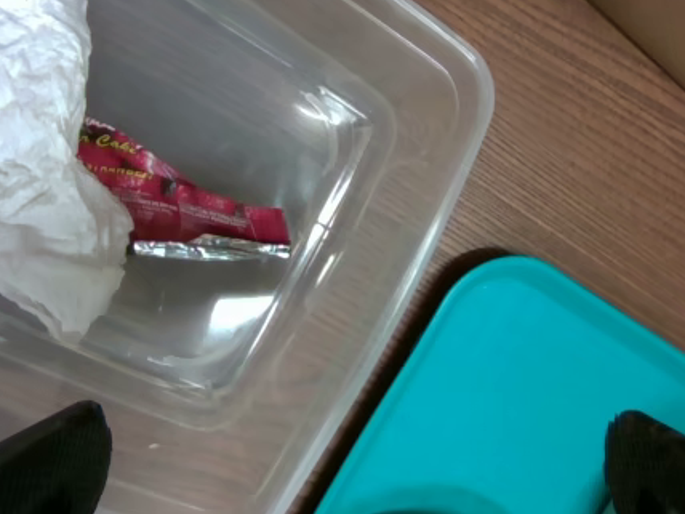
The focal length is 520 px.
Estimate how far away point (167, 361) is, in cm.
25.4
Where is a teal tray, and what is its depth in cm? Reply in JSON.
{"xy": [477, 455], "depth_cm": 31.0}
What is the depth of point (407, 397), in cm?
29.3
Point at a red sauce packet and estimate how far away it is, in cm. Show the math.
Location: (192, 226)
Opposite edges: (154, 255), (189, 182)
Apparent span = √((189 − 154)² + (255 − 182)²) = 81 px
Actual span ≈ 3.4 cm
Depth = focal length × actual span ÷ apparent span = 520 × 3.4 ÷ 81 = 21.8 cm
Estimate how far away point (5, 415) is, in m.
0.238
